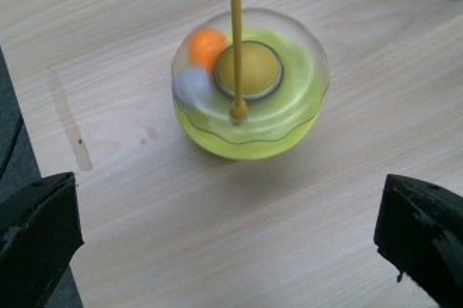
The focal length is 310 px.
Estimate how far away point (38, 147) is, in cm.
22.1
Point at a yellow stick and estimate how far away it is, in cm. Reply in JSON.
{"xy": [239, 105], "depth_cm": 15.5}
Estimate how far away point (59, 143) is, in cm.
22.1
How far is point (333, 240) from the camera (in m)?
0.20
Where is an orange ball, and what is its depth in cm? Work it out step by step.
Location: (208, 41)
Edges: (190, 40), (218, 55)
Size in pixels = √((218 - 190)² + (55 - 40)²) = 32 px
True size ≈ 1.9 cm
Distance from the camera = focal length × true size / size in pixels = 310 × 1.9 / 32 = 18.4 cm
